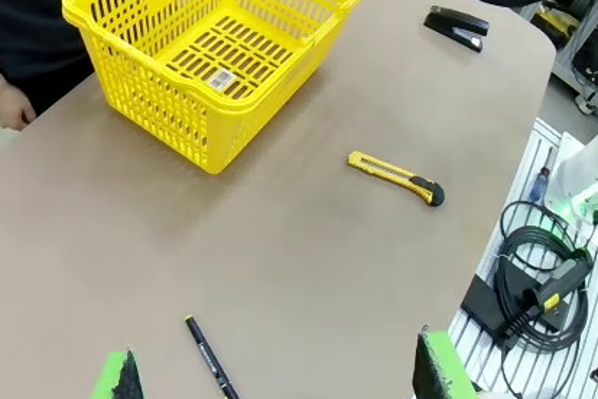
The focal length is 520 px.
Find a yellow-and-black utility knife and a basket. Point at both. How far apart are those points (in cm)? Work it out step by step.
Yellow-and-black utility knife: pixel (425, 188), depth ≈ 69.1 cm
Basket: pixel (200, 33), depth ≈ 78.3 cm
Offset in the image plane ≈ 39.8 cm
Depth offset = 78.3 - 69.1 = 9.2 cm
Straight-line distance = √(offset in the image plane² + depth offset²) = √(39.8² + 9.2²) = 40.8 cm
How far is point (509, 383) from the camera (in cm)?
71.9
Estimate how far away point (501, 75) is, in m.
0.86
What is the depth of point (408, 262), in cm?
64.5
